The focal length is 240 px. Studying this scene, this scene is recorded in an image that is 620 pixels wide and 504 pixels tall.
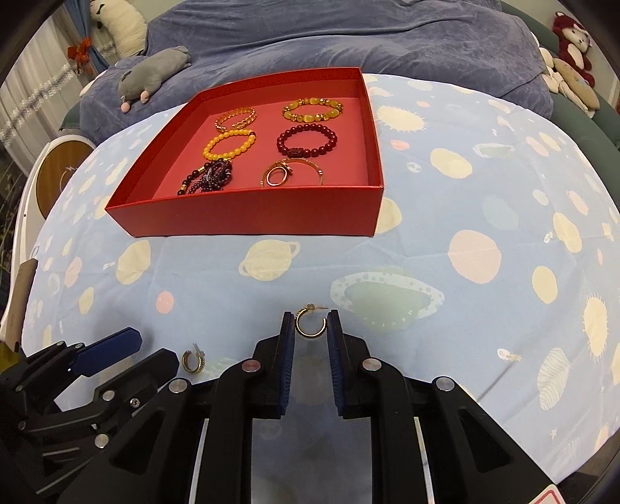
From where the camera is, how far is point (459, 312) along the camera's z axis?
13.5 cm

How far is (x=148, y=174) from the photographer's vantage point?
218mm

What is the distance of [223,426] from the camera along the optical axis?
0.051m

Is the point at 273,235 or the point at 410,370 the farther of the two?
the point at 273,235

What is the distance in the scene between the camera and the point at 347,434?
4.38 inches

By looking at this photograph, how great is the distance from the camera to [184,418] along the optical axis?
0.055 m

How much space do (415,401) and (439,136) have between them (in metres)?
0.271

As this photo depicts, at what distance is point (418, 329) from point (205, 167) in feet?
0.834

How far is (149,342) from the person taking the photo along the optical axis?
0.152 metres

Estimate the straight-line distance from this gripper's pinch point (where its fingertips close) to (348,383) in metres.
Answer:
0.056

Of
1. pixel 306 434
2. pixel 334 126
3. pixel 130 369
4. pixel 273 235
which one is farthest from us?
pixel 334 126

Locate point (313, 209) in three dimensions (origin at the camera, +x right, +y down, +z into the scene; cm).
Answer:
(0.1, -3.3, 14.9)

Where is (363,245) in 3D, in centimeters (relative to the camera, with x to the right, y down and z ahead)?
(3.7, -1.1, 16.8)

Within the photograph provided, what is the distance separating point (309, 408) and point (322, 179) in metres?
0.177

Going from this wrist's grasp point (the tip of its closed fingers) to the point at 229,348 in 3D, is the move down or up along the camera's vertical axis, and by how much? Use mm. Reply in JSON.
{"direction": "down", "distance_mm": 21}

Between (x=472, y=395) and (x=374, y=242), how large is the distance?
128 mm

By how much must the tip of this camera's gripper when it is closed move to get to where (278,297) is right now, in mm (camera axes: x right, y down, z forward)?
(-23, -12, 29)

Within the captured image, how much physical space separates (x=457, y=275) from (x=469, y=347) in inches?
2.03

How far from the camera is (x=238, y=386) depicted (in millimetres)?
68

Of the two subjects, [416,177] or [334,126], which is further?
[334,126]

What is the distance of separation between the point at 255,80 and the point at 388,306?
33.4cm

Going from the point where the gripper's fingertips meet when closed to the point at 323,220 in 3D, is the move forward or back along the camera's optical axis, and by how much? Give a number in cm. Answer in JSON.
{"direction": "forward", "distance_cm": 3.0}

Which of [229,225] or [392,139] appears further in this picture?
[392,139]

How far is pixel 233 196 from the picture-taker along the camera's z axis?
14.3 cm

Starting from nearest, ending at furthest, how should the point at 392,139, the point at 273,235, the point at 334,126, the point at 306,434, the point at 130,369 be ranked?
the point at 130,369, the point at 306,434, the point at 273,235, the point at 392,139, the point at 334,126

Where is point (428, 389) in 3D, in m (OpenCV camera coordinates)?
(0.041, 0.045, 0.069)

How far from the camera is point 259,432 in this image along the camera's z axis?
117mm
